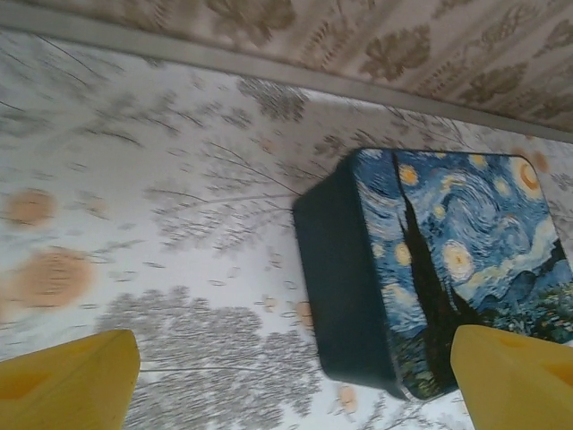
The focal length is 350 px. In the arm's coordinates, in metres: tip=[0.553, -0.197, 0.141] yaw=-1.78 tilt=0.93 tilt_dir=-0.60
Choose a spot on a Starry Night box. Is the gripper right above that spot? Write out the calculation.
Starry Night box: at (423, 244)
Where the gripper would land: (199, 350)
Gap right in the image ≈ 0.098 m
Gap up in the image ≈ 0.050 m
Image right, in the arm's axes = (cos(yaw), sin(yaw)) = (cos(-1.78), sin(-1.78)) = (-0.208, -0.978)
Image up, in the arm's axes = (-sin(yaw), cos(yaw)) = (0.978, -0.208)
Move = gap right × image right + gap up × image up = 0.098 × (-0.208, -0.978) + 0.050 × (0.978, -0.208) = (0.029, -0.106) m
Goal = tip + move = (0.553, -0.197) + (0.029, -0.106) = (0.582, -0.303) m
Length of the move = √(0.029² + (-0.106)²) = 0.110 m
Lined up (within 0.02 m)? 0.110 ≥ 0.02, so no
